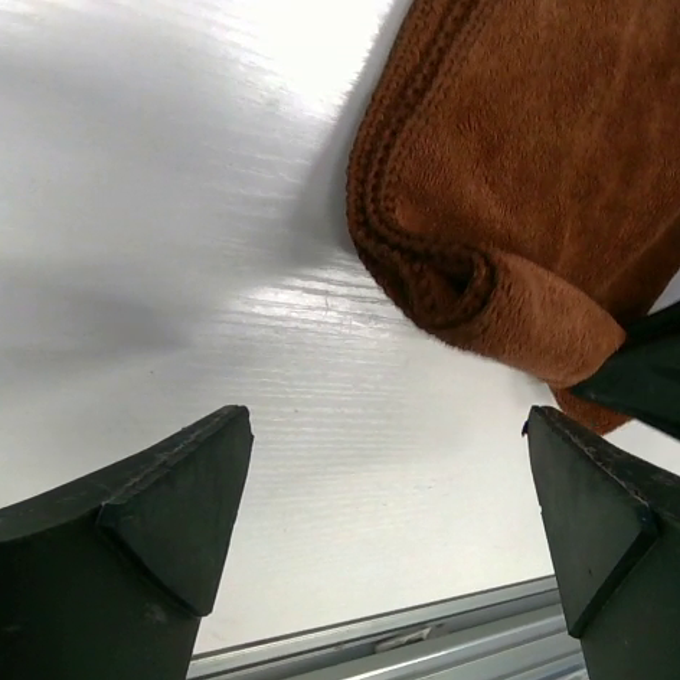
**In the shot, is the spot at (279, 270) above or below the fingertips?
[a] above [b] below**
a

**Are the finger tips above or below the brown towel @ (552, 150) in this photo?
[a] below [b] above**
a

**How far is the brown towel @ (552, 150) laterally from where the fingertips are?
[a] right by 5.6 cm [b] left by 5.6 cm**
a

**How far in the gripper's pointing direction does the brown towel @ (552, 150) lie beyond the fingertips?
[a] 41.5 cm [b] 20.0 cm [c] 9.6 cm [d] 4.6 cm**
c

